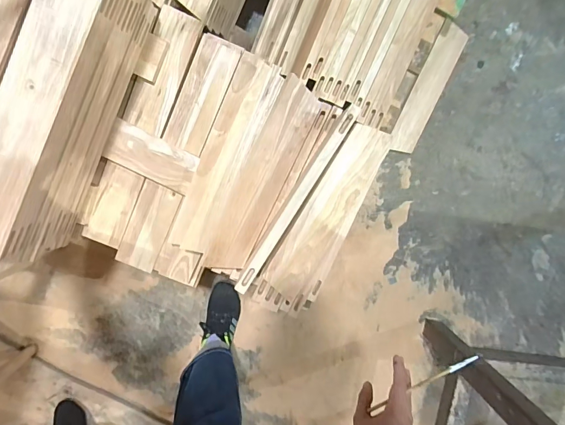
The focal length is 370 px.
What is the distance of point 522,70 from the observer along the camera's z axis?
1.087 m

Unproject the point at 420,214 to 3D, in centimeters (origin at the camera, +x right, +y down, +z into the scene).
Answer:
(40.7, 0.7, 107.8)

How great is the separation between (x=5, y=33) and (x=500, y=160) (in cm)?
119.3

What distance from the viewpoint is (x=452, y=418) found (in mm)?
970

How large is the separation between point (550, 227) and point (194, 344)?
3.778 ft

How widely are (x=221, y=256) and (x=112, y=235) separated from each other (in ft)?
0.803

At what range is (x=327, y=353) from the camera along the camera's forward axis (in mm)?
1123

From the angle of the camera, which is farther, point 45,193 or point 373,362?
point 373,362

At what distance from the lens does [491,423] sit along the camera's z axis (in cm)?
121.8

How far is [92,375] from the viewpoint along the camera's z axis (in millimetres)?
1102

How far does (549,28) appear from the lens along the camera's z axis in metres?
1.087

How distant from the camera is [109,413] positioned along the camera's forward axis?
1.125m

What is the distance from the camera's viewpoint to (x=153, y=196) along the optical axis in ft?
2.396

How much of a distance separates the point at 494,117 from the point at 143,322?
3.942 feet

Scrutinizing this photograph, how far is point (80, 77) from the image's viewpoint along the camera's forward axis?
51.1 cm

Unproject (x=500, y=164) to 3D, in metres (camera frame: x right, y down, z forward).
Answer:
(0.654, -0.143, 1.095)

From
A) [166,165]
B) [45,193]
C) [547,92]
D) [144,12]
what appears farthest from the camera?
[547,92]

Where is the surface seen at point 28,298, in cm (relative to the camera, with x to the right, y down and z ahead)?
(-72.7, 24.8, 105.0)

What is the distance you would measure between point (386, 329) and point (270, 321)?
35.9 centimetres

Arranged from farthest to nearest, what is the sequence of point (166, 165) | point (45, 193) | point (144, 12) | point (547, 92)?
point (547, 92), point (166, 165), point (144, 12), point (45, 193)

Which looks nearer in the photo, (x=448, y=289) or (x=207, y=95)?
(x=207, y=95)

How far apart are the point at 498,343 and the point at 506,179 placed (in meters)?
0.521

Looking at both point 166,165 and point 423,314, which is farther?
point 423,314
